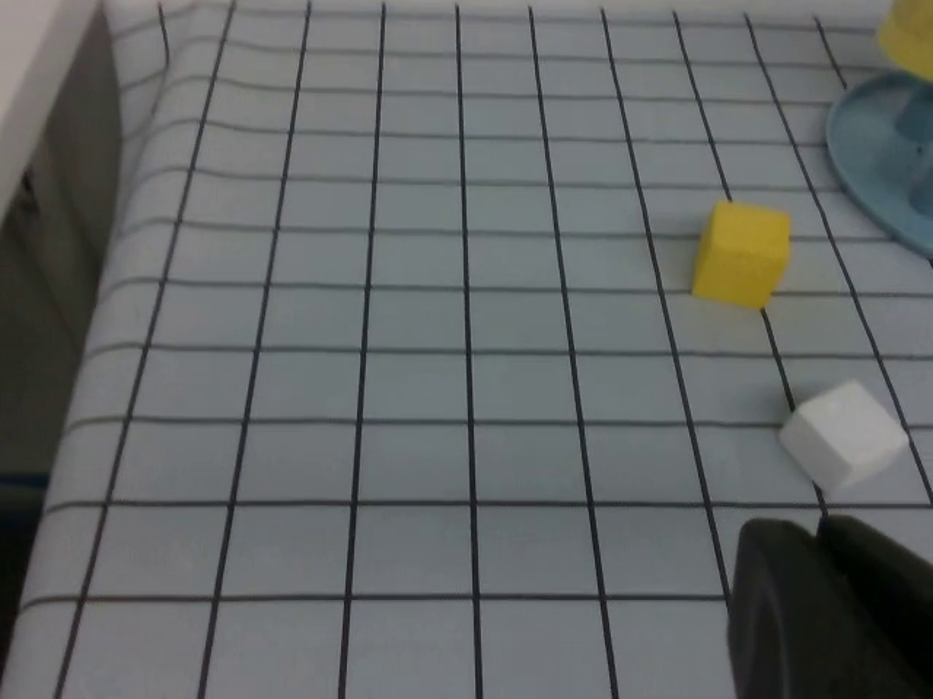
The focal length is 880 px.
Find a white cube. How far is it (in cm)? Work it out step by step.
Position in the image: (840, 436)
Opposite edges: (804, 469), (881, 405)
Apparent span = sqrt((881 - 804)**2 + (469 - 405)**2) = 100 px
Physical span ~ 4.4 cm
Distance = focal length * physical span / apparent span = 880 * 4.4 / 100 = 38.7 cm
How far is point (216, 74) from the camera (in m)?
0.58
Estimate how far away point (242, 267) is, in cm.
47.0
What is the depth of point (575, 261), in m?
0.49
